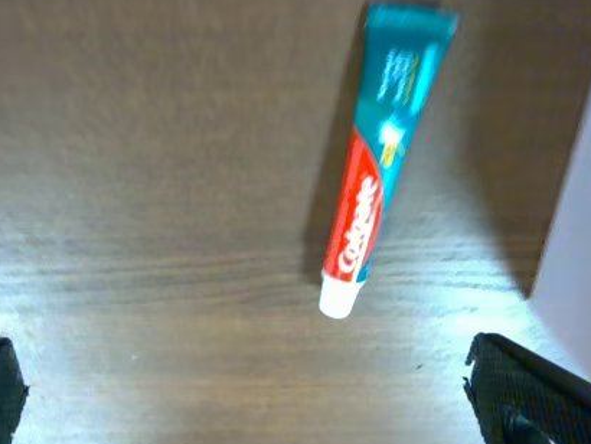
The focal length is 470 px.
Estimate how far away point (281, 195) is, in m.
0.228
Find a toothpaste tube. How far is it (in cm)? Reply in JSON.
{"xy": [408, 29], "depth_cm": 18.9}
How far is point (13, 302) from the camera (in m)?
0.255
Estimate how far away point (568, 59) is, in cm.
20.0
